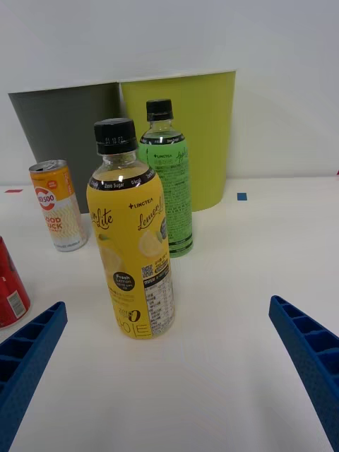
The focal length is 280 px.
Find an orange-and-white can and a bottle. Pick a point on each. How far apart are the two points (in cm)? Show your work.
Orange-and-white can: at (53, 186), depth ≈ 38.3 cm
Bottle: at (126, 205), depth ≈ 20.6 cm
Gap across the image ≈ 13.5 cm
Depth gap = 38.3 - 20.6 = 17.7 cm
Total distance = √(gap across the image² + depth gap²) = √(13.5² + 17.7²) = 22.3 cm
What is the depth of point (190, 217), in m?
0.39
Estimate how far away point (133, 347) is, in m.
0.28
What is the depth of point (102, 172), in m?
0.21
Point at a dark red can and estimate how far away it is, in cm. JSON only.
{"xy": [14, 300], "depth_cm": 30.3}
